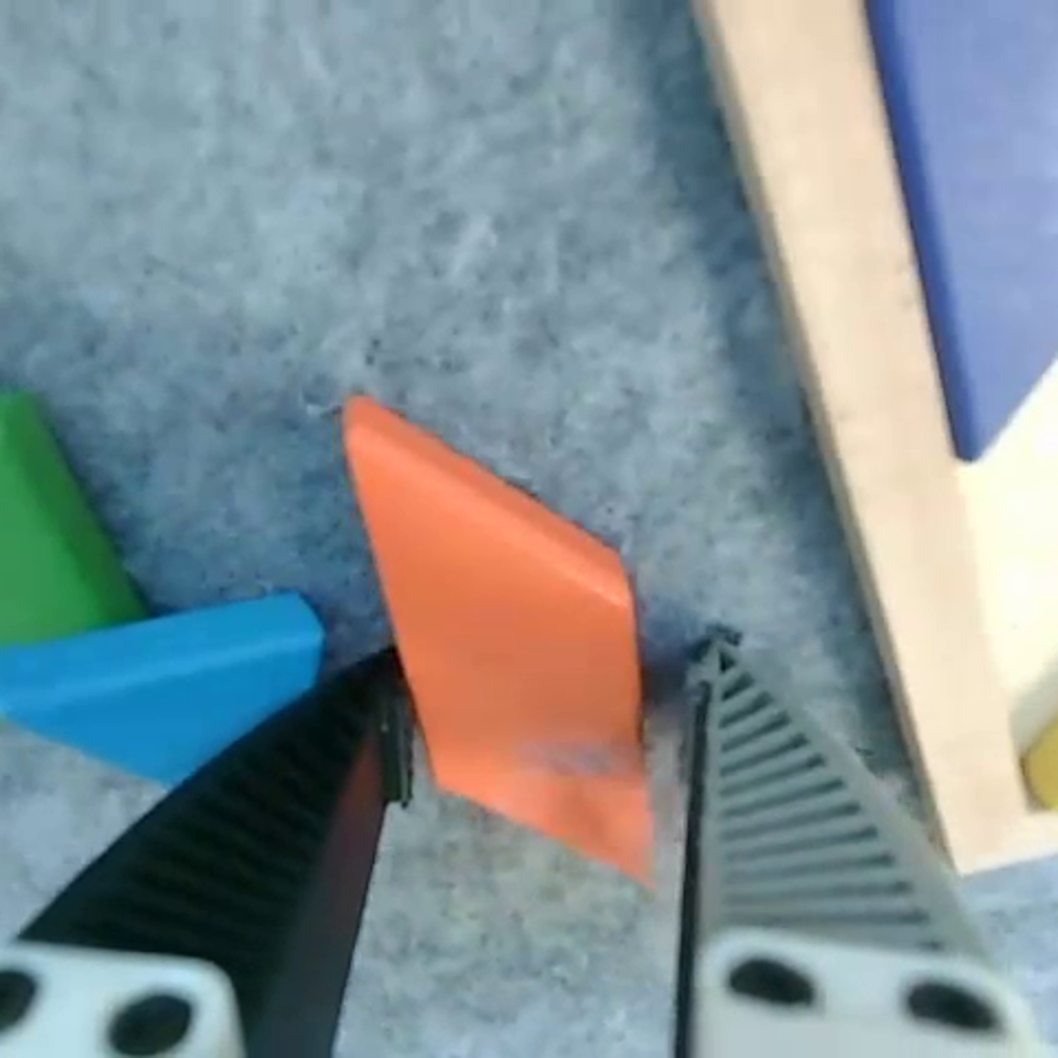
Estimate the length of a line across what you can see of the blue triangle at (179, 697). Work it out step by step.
Physical size ≈ 3.0 cm
Edges: (27, 727), (317, 671)
Size in pixels = √((317 - 27)² + (727 - 671)²) = 295 px
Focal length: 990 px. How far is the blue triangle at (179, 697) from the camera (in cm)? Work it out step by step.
Distance = focal length · physical size / size in pixels = 990 · 3.0 / 295 = 10.1 cm
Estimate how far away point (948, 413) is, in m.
0.091
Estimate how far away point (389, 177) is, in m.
0.088
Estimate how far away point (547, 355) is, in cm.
9.7
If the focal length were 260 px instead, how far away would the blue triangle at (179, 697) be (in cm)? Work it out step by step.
Distance = focal length · physical size / size in pixels = 260 · 3.0 / 295 = 2.6 cm
